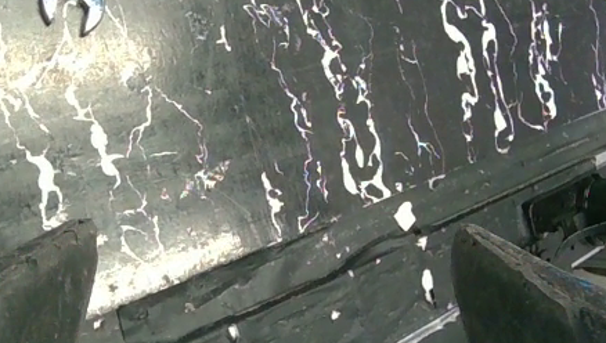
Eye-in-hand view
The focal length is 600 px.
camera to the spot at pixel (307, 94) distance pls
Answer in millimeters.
Roughly 403 mm

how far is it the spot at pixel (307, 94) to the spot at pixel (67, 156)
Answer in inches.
Roughly 6.5 in

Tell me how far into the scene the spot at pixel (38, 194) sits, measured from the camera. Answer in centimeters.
Roughly 29.9 cm

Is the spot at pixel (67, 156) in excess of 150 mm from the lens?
Yes

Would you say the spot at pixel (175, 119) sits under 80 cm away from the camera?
Yes

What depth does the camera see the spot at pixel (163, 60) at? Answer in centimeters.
Roughly 34.3 cm

